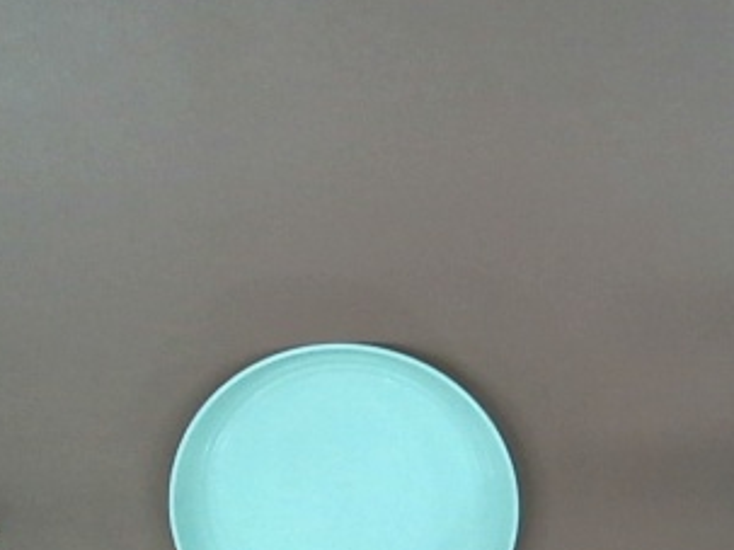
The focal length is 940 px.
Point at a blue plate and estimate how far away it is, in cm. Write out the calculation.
Position in the image: (342, 488)
Endpoints: (170, 505), (517, 505)
Apparent size = 517 - 170 = 347 px
Real size ~ 19.7 cm
Depth = focal length * real size / apparent size = 940 * 19.7 / 347 = 53.4 cm
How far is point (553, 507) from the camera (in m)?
0.56
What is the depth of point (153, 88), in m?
0.49
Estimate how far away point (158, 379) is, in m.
0.54
